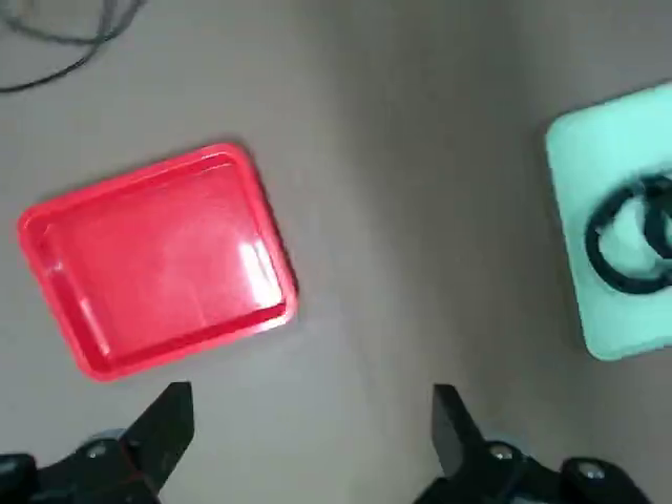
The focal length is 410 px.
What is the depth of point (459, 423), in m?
0.111
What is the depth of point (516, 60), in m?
0.554
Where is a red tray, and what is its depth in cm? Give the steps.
Location: (160, 265)
Endpoints: (48, 302), (273, 225)
Span in the image = √((273 − 48)² + (302 − 225)²) = 238 px
Actual span ≈ 33.3 cm
Distance = focal length × actual span ÷ span in the image = 410 × 33.3 ÷ 238 = 57.4 cm
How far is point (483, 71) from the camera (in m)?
0.555
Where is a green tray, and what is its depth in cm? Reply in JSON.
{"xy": [612, 142], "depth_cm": 58.0}
